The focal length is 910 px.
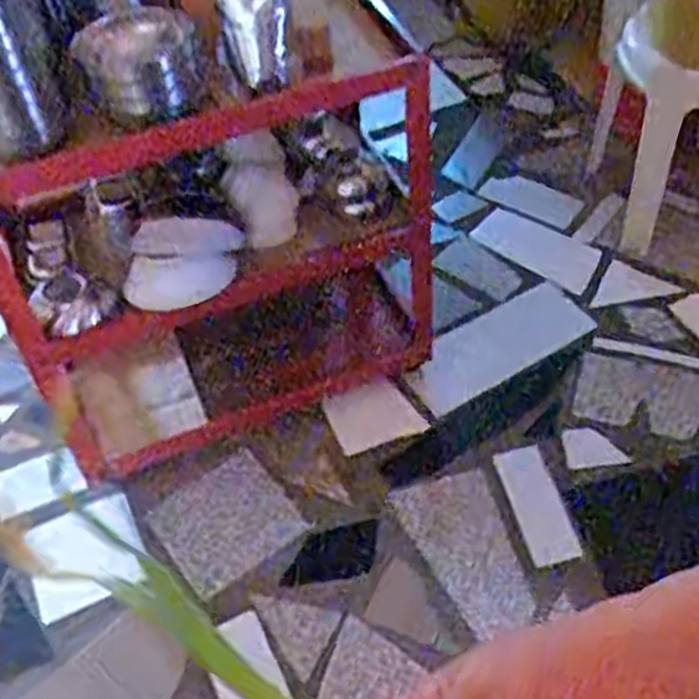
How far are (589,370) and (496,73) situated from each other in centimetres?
126.8

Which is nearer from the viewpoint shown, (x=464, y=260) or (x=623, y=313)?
(x=623, y=313)

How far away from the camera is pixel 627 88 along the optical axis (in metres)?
1.549

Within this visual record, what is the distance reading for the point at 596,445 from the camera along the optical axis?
5.456 ft

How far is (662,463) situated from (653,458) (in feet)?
0.116

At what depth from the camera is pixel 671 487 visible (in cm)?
165.8

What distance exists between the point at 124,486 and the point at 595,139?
1.127 metres

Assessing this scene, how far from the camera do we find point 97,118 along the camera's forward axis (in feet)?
4.227

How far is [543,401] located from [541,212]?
1.896 ft

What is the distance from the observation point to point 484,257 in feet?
6.739

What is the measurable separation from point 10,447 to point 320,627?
73.7cm

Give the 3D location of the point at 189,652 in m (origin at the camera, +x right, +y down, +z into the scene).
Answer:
(-0.249, 0.474, 1.471)

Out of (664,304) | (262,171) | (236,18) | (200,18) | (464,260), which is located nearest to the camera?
(236,18)

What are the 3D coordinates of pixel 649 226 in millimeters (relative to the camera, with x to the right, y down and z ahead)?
(662, -271, 1950)

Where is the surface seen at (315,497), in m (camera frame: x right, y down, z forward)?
(-0.060, 0.268, 1.677)

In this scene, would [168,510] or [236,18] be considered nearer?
[236,18]

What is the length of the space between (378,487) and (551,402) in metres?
0.353

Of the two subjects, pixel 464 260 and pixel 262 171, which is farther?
pixel 464 260

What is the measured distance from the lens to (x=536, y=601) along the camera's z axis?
144.8 cm

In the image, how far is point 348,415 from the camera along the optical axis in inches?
66.39

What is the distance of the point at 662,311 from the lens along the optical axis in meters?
1.805

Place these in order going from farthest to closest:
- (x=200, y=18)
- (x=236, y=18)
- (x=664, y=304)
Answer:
(x=664, y=304), (x=200, y=18), (x=236, y=18)

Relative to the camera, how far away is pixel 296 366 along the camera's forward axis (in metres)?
1.648
